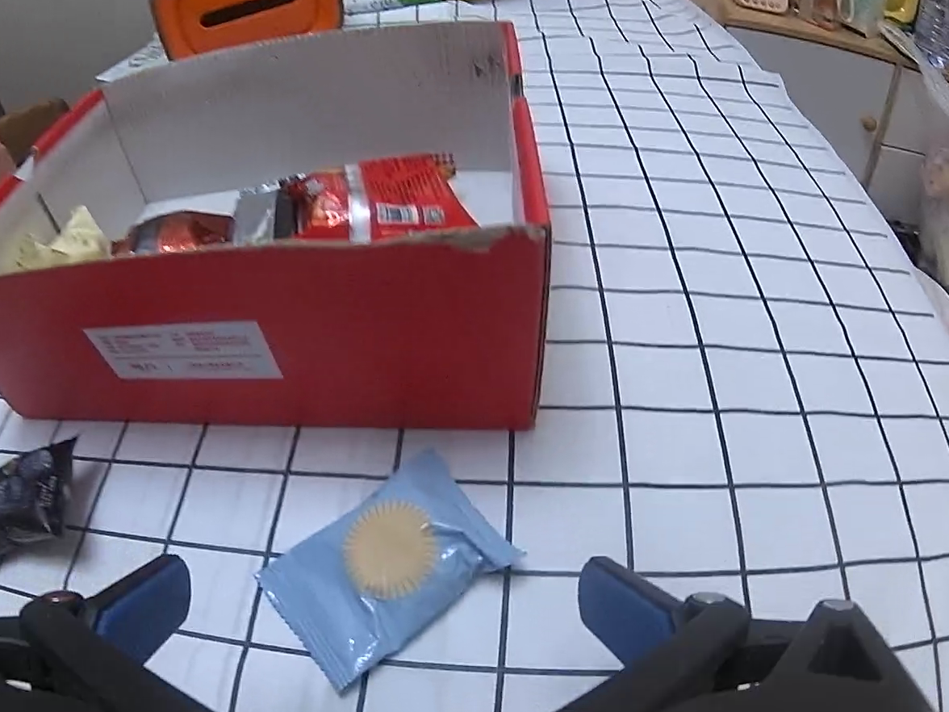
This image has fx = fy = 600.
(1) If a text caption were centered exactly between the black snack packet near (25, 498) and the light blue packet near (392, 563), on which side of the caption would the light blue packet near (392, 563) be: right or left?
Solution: right
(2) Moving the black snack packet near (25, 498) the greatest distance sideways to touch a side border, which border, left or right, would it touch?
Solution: right
